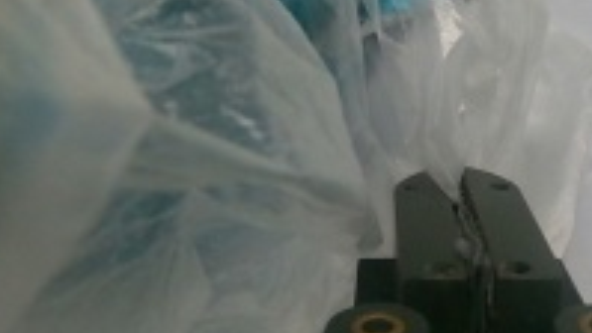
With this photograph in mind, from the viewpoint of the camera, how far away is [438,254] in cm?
8.2

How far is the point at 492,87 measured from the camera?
0.406 ft

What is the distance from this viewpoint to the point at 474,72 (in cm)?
12.3

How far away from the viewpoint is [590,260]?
11.7 centimetres

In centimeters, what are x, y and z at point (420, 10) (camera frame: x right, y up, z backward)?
(2.5, 3.1, -12.8)

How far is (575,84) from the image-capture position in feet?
0.425

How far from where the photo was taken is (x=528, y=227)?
0.084 meters

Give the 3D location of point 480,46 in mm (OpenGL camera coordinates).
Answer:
(37, 24, -127)

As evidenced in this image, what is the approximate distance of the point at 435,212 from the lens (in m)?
0.093

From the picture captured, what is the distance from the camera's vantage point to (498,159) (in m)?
0.118

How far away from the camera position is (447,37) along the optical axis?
12.5cm

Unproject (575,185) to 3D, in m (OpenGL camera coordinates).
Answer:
(0.055, -0.004, -0.120)
